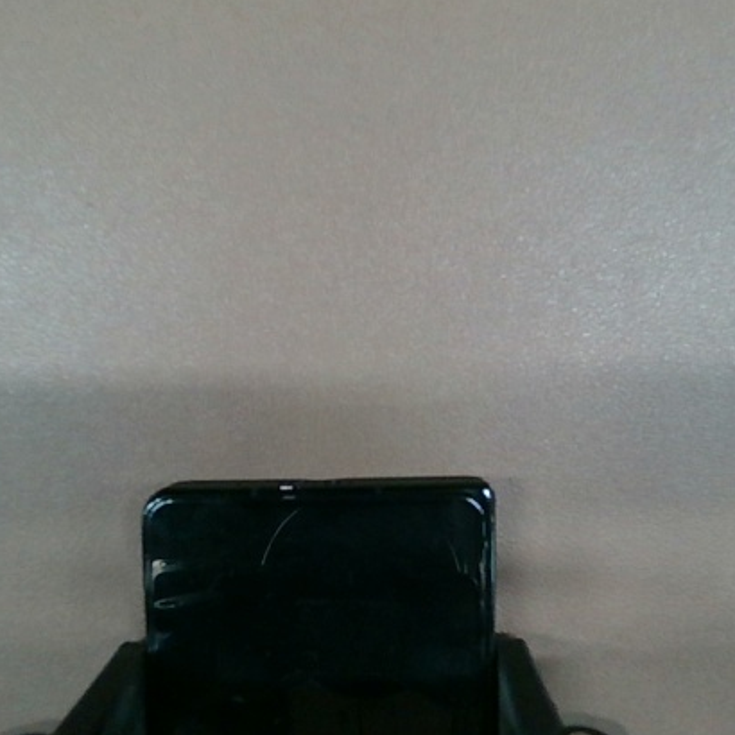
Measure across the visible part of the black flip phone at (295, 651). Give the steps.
Physical size ≈ 6.7 cm
Opposite edges: (150, 653), (494, 650)
Size in pixels = sqrt((494 - 150)^2 + (653 - 650)^2) = 344 px
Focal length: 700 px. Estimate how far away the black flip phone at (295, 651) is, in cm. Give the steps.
Depth = focal length * physical size / size in pixels = 700 * 6.7 / 344 = 13.6 cm
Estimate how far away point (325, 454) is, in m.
0.14
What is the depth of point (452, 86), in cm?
13.9
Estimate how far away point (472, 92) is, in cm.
13.9
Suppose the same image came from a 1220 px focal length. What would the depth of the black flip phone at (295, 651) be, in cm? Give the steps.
Depth = focal length * physical size / size in pixels = 1220 * 6.7 / 344 = 23.8 cm
